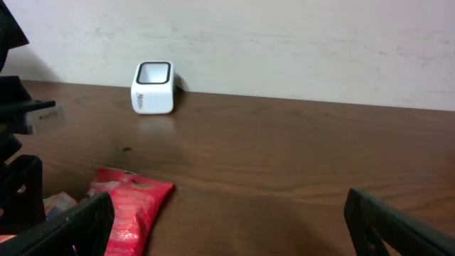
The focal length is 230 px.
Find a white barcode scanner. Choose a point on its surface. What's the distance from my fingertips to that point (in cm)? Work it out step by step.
Where the fingertips would meet: at (224, 211), depth ≈ 9.5 cm
White barcode scanner: at (152, 87), depth ≈ 47.8 cm
Ahead = object depth - fingertip depth = 47.8 - 9.5 = 38.3 cm
Right of the fingertips ≈ -15.1 cm
Down from the fingertips ≈ -11.6 cm
Distance = √(ahead² + right² + down²) = √(38.3² + (-15.1)² + (-11.6)²) = 42.8 cm
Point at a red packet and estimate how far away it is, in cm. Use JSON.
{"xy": [138, 193], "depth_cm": 27.1}
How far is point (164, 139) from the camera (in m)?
0.426
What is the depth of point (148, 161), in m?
0.371
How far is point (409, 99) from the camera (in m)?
0.565
